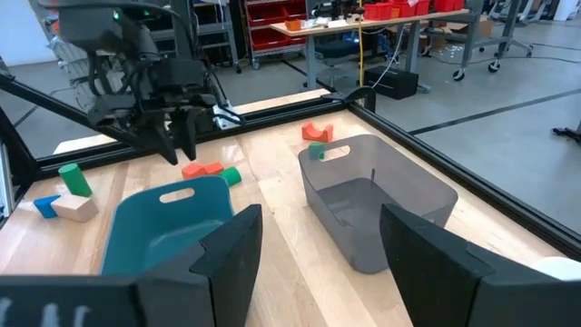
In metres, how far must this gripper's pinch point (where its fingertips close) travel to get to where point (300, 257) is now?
0.287

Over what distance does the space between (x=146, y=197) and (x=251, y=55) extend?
3437mm

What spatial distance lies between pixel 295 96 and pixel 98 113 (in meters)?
0.554

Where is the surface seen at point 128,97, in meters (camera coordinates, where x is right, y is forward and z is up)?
(-0.203, 0.358, 0.083)

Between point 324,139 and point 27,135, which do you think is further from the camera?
point 27,135

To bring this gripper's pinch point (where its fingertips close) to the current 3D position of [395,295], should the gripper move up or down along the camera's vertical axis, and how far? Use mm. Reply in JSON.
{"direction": "down", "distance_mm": 128}

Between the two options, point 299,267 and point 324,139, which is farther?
point 324,139

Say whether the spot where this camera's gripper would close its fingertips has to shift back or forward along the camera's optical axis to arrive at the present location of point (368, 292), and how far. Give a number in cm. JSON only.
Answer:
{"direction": "forward", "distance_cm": 21.9}

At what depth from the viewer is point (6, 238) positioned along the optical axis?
0.447m

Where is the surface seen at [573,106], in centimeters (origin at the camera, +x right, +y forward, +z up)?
(221.9, 226.4, 45.4)

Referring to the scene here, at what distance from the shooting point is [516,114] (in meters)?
2.236

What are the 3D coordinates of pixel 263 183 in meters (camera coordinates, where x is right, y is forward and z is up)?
(-0.050, 0.519, -0.035)

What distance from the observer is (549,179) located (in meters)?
1.577

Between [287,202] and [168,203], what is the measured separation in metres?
0.179

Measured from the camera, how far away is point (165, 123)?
1.409ft

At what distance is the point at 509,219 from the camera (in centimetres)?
39.8

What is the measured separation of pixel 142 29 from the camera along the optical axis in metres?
0.391

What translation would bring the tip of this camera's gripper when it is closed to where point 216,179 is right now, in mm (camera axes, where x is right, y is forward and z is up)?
(-115, 294, -2)

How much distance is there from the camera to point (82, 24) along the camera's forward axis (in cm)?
32.5

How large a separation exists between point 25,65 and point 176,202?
5.092 metres

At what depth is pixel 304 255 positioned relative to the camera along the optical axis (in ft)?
1.246

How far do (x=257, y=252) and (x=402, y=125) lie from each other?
7.721 feet

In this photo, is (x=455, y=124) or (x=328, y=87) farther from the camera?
(x=328, y=87)

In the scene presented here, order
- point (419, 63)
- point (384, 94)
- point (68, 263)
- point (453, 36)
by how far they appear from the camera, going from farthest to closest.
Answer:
point (419, 63), point (453, 36), point (384, 94), point (68, 263)

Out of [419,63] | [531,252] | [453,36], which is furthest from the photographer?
[419,63]

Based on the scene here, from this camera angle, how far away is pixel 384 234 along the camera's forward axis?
10.0cm

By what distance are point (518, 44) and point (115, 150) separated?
14.209 ft
